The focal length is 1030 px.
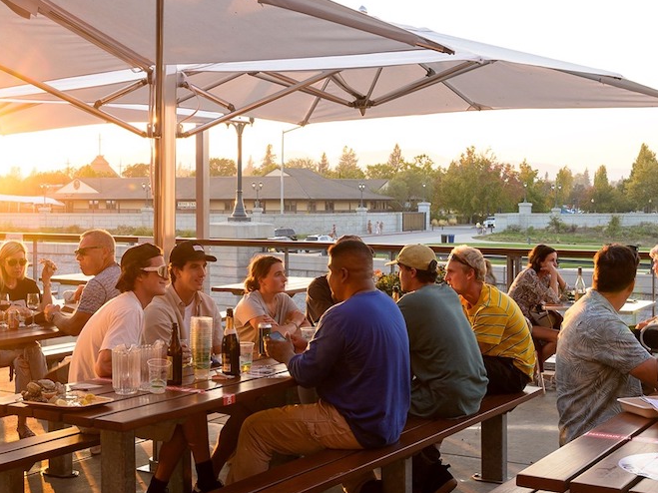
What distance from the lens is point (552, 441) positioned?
7.14 m

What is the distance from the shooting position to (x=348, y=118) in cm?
974

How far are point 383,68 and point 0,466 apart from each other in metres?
5.53

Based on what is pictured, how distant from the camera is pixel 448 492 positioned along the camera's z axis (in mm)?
5580

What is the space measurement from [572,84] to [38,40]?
427 cm

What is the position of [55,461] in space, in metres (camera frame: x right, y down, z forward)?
(-1.63, 1.28, 6.05)

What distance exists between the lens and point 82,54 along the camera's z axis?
7683 mm

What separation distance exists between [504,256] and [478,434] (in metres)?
3.64

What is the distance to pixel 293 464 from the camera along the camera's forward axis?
4.44 m

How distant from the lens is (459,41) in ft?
24.3

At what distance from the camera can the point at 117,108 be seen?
38.6ft

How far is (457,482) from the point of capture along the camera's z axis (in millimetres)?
6000

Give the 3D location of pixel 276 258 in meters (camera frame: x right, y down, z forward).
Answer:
(-0.31, 0.08, 6.03)

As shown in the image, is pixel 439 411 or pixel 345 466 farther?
pixel 439 411

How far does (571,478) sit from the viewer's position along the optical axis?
3205mm

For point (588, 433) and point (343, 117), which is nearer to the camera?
point (588, 433)

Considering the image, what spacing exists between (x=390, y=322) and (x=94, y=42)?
11.5 ft

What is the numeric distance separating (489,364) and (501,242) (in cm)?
6154

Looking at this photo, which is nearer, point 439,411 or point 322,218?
point 439,411

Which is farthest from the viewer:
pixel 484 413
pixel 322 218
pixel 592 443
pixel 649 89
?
pixel 322 218

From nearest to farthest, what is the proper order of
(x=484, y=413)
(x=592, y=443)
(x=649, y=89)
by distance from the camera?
(x=592, y=443)
(x=484, y=413)
(x=649, y=89)

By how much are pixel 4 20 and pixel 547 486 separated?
5150mm

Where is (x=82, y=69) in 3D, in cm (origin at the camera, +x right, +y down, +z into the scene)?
(-190, -136, 796)
